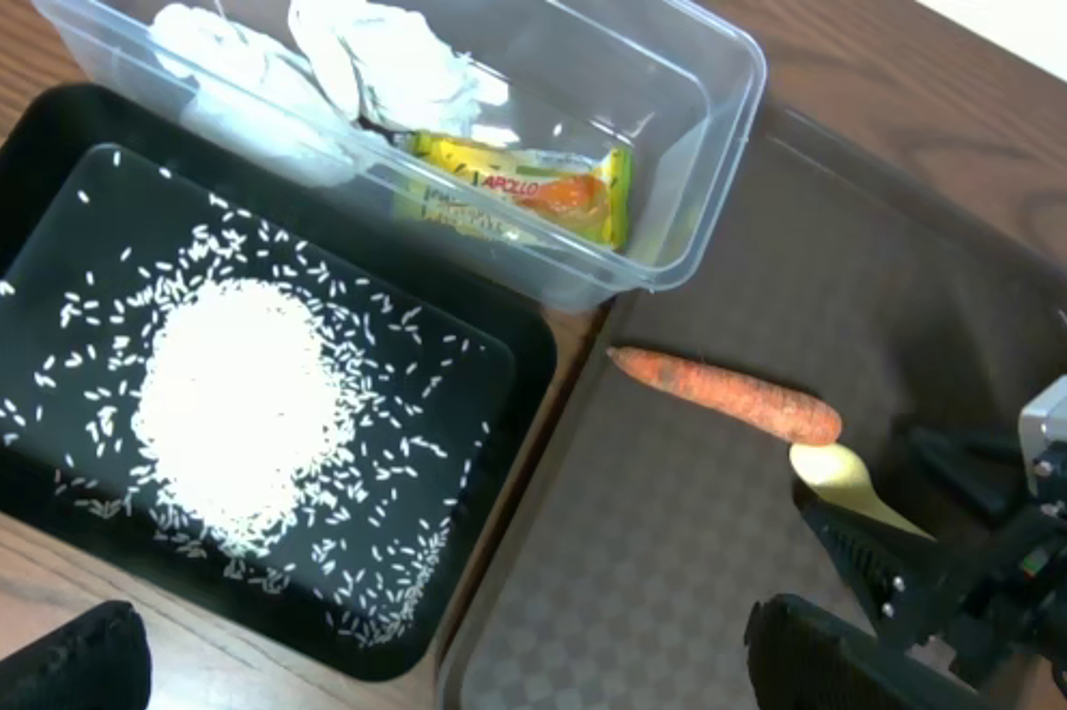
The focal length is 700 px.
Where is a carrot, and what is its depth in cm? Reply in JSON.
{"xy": [779, 409], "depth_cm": 38.1}
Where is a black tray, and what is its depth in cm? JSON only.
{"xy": [102, 183], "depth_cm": 35.2}
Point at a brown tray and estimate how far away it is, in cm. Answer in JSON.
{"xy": [861, 297], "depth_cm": 41.6}
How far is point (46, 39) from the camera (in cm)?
36.2
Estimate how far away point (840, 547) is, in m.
0.35
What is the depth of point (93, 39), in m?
0.29
